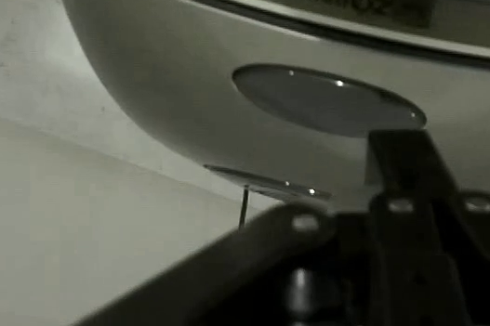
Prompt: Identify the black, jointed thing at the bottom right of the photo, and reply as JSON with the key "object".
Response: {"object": "robot gripper"}

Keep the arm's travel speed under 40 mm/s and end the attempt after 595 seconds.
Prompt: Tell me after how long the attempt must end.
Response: The attempt must end after 595 seconds.

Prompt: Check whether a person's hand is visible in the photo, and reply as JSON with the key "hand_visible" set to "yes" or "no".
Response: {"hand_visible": "no"}

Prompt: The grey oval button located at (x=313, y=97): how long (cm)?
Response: 6.0 cm

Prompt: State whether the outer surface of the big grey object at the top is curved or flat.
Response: The outer surface of the big grey object is curved.

